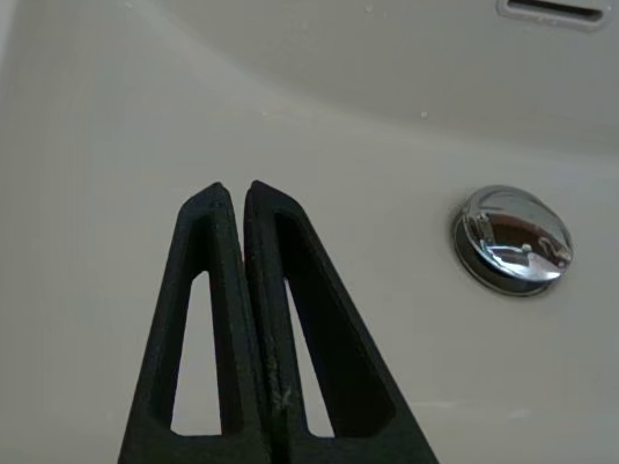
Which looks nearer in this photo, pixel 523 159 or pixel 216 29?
pixel 216 29

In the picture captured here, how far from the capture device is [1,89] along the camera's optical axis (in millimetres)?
280

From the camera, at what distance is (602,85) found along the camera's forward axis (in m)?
0.525

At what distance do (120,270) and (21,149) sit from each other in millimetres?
89

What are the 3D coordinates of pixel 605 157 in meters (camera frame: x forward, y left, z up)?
(0.559, -0.198, 0.051)

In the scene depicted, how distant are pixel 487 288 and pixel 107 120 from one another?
0.247 metres

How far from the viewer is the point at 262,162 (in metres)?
0.466

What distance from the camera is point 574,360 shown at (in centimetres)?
46.5

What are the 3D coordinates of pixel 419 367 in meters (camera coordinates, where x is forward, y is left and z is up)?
(0.427, -0.058, -0.074)

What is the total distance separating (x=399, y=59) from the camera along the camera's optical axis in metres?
0.491

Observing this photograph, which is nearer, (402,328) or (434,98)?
(402,328)

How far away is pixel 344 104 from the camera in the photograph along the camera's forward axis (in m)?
0.504

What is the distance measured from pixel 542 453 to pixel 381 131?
21.9 centimetres

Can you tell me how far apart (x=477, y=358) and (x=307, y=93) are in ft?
0.633

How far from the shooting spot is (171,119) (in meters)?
0.444

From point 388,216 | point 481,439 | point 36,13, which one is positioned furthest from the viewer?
point 388,216

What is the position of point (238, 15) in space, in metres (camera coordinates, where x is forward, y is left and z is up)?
(0.454, 0.043, 0.130)

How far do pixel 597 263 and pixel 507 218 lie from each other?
0.070 meters

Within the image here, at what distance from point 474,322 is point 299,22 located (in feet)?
0.676

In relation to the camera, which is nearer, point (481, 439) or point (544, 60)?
point (481, 439)

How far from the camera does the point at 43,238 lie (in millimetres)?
326

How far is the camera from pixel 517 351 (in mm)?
456

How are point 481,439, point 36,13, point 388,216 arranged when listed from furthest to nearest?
1. point 388,216
2. point 481,439
3. point 36,13
